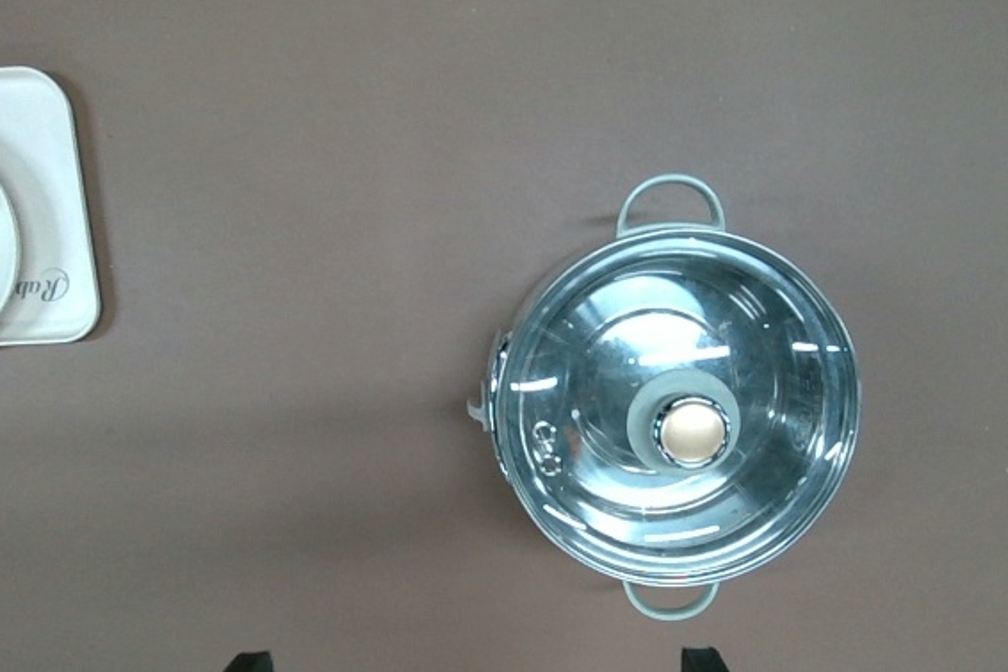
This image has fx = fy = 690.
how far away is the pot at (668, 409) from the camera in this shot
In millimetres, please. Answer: 411 millimetres.
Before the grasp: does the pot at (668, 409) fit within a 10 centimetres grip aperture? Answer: No.
